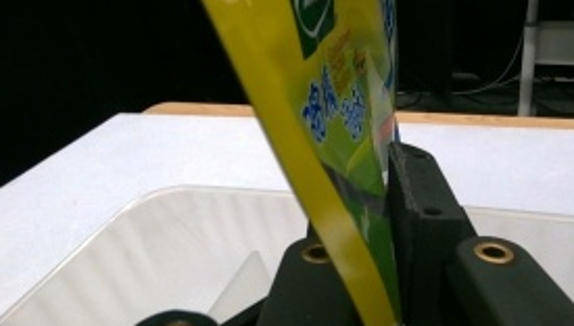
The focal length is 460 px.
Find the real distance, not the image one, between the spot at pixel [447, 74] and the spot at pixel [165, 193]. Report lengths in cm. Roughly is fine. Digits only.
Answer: 155
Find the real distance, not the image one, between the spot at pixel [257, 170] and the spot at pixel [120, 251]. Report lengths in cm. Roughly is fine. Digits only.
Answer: 20
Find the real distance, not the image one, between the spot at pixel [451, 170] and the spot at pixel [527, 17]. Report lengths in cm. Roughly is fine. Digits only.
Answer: 127
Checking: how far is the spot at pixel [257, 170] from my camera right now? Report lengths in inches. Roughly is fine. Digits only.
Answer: 17
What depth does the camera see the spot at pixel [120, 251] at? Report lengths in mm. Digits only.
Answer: 235
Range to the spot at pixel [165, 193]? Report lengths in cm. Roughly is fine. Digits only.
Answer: 25
